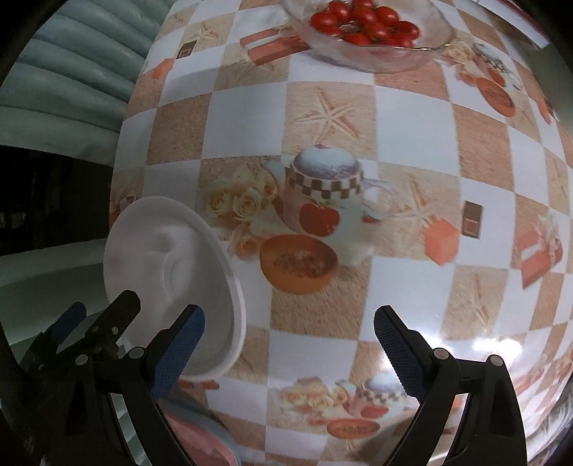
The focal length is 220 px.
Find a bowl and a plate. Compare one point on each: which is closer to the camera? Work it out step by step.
Bowl: at (297, 264), depth ≈ 14.6 cm
Plate: at (162, 253), depth ≈ 16.6 cm
Comparison: 14.6 < 16.6
Closer: bowl
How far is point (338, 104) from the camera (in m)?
0.13
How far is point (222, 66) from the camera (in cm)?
14.2
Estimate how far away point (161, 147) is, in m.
0.16
